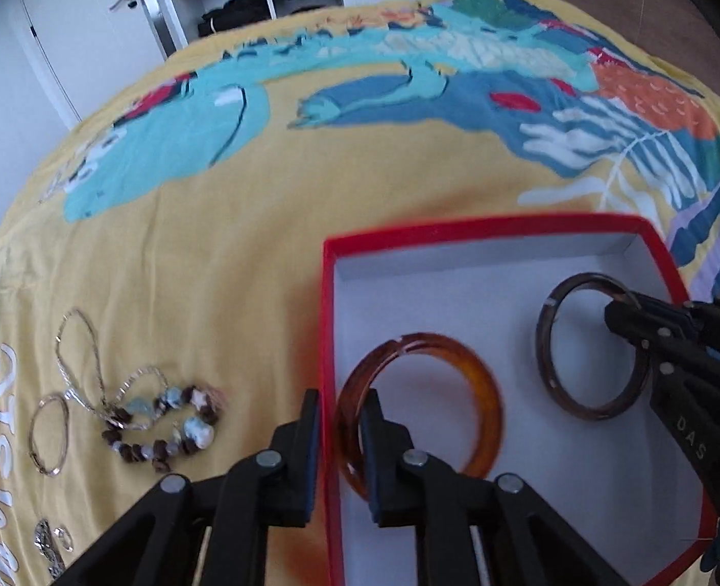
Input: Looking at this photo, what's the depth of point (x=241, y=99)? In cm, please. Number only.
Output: 31.9
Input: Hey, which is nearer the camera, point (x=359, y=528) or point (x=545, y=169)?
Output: point (x=359, y=528)
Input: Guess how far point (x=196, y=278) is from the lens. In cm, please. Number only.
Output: 17.5
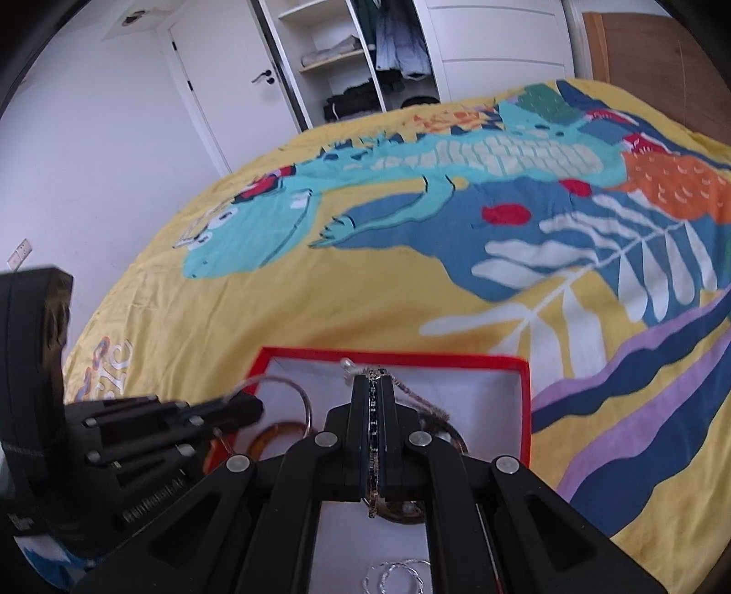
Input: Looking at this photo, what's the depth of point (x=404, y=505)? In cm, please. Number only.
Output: 13.9
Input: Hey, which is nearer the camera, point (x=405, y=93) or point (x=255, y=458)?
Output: point (x=255, y=458)
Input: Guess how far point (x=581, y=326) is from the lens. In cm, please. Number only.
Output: 17.0
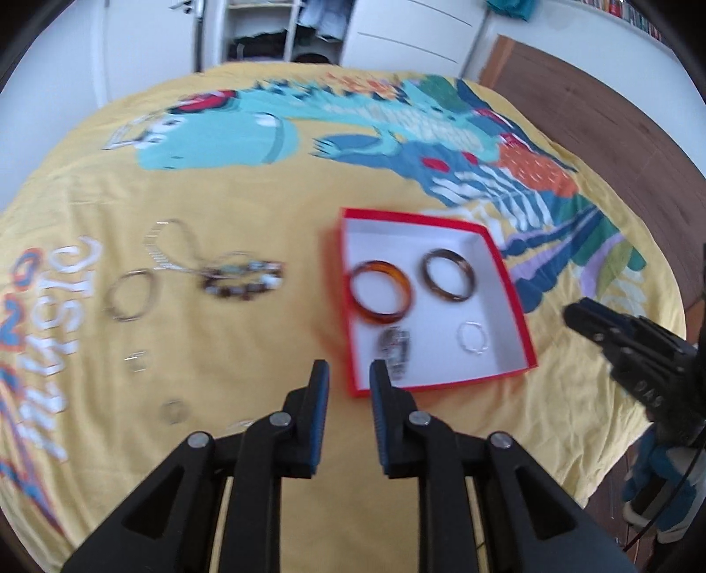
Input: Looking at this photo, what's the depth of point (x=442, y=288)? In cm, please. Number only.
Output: 30.9
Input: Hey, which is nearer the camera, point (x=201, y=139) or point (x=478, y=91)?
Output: point (x=201, y=139)
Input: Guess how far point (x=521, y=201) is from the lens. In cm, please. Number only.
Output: 47.6
